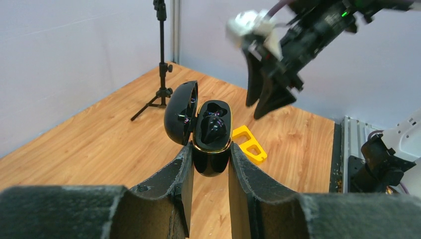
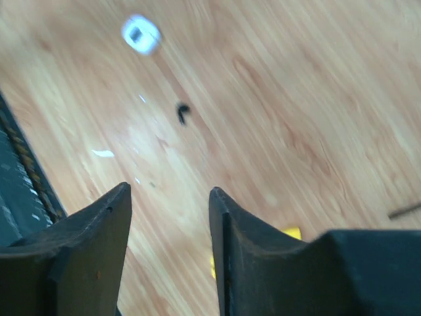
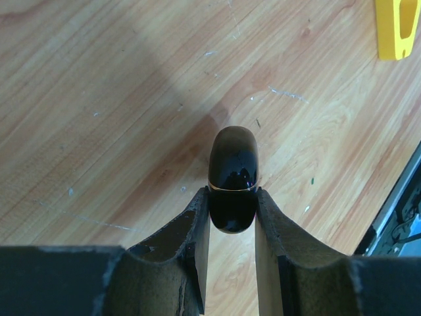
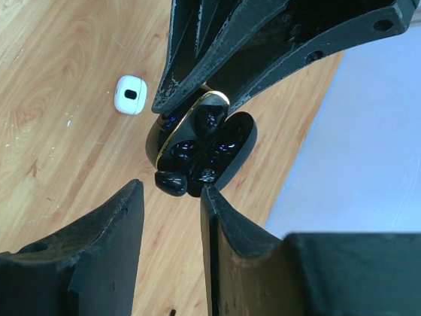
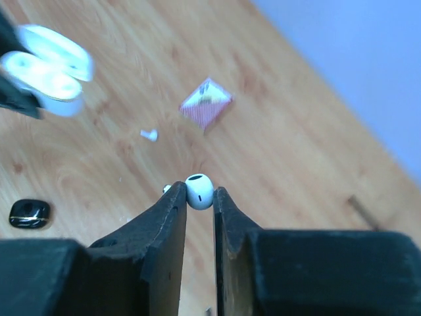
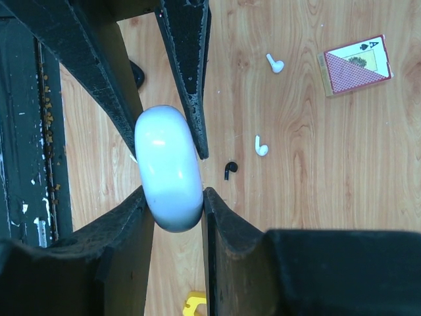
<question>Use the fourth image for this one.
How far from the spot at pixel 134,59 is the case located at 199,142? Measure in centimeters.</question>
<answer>about 34.2 cm</answer>
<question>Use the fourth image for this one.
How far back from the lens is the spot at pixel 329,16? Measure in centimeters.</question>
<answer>about 15.7 cm</answer>
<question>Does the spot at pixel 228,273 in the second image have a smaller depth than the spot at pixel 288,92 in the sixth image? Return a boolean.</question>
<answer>true</answer>
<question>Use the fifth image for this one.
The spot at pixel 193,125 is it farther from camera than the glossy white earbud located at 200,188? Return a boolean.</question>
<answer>true</answer>
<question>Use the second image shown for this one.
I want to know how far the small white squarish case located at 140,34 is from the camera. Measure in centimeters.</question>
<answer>about 40.4 cm</answer>
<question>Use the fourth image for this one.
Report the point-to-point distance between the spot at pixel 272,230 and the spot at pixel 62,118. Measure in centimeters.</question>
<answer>about 50.8 cm</answer>
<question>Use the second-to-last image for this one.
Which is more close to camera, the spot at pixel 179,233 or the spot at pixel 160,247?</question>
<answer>the spot at pixel 160,247</answer>
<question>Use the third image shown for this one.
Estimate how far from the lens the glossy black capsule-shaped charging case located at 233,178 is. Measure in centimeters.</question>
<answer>about 11.8 cm</answer>
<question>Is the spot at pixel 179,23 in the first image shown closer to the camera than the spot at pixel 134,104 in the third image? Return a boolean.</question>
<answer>false</answer>
